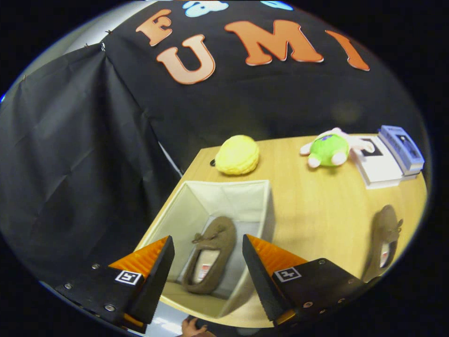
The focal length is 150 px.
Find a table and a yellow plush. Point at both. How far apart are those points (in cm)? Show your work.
Table: pixel (315, 211), depth ~ 31.5 cm
Yellow plush: pixel (236, 154), depth ~ 48.5 cm
Gap in the image plane ~ 26.0 cm
Depth gap = 48.5 - 31.5 = 17.0 cm
Straight-line distance = sqrt(gap in the image plane**2 + depth gap**2) = sqrt(26.0**2 + 17.0**2) = 31.1 cm
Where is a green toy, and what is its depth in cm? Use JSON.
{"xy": [329, 149], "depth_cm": 32.7}
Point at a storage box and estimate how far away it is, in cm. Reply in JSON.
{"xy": [227, 197], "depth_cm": 30.6}
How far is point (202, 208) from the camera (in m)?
0.377
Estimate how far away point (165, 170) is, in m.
1.020
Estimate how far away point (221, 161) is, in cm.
51.5
